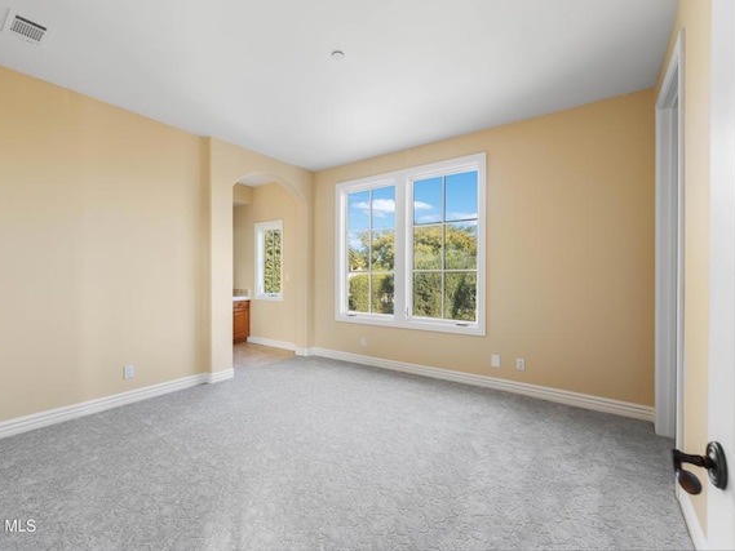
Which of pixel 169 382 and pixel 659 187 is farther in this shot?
pixel 169 382

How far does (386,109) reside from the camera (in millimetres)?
3300

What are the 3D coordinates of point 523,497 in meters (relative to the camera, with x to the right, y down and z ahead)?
(0.84, 1.20, 1.94)

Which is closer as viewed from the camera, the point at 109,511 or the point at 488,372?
the point at 109,511

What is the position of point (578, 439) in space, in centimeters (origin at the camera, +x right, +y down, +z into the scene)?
(152, 119, 261)

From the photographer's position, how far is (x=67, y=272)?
2873 millimetres

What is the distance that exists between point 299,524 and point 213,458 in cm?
88

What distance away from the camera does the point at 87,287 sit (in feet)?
9.82

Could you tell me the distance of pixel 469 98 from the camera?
10.2 feet

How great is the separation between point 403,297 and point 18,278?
11.8 ft

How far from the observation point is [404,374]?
167 inches

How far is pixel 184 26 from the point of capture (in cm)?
217

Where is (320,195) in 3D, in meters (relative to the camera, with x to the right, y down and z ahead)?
(-0.69, -1.17, 5.16)

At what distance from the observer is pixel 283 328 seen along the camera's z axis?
5856 mm

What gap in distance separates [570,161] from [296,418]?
3.33m

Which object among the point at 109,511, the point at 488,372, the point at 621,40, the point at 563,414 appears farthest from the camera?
the point at 488,372

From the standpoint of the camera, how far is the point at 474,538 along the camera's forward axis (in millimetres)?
1640

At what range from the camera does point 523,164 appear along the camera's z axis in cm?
354

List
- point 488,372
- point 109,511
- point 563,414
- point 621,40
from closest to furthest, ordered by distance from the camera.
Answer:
point 109,511 → point 621,40 → point 563,414 → point 488,372

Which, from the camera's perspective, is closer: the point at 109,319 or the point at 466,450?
the point at 466,450

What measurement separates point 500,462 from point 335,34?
9.69 ft

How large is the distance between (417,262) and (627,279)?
204 cm

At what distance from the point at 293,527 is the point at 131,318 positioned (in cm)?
263
